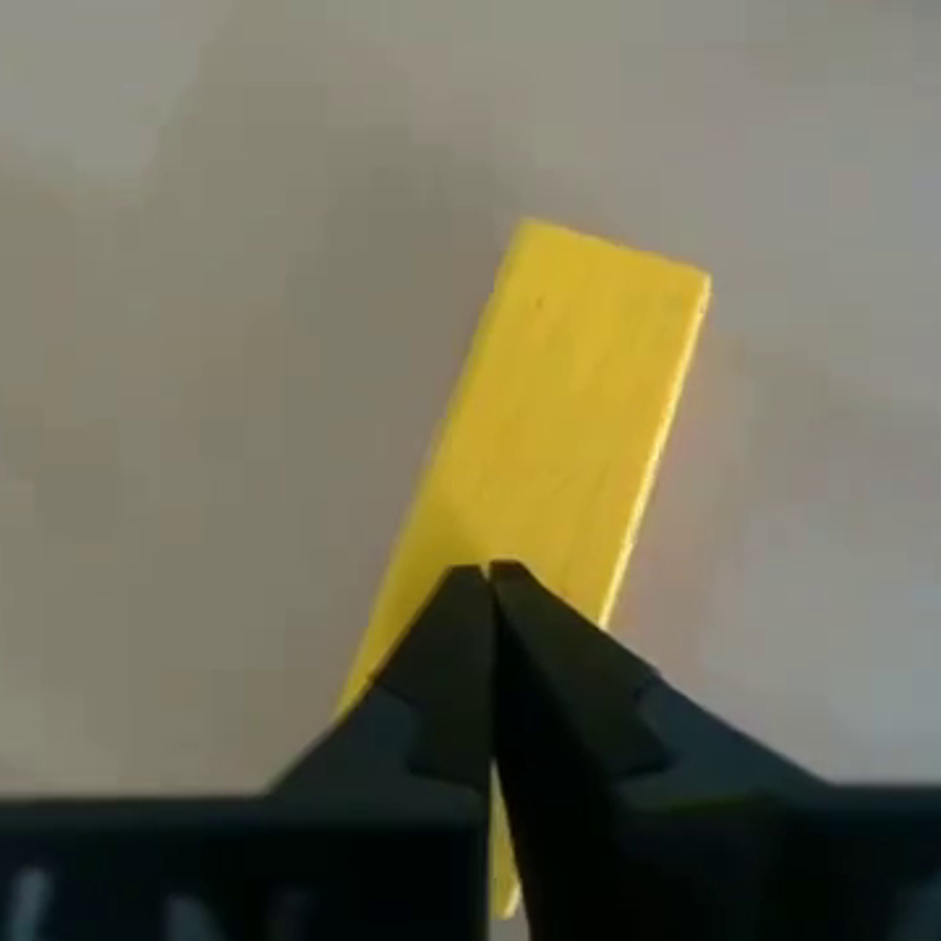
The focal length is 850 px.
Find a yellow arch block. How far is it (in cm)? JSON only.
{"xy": [563, 401], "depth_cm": 10.9}
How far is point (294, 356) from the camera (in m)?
0.118
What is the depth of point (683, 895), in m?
0.048
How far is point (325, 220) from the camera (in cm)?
12.2
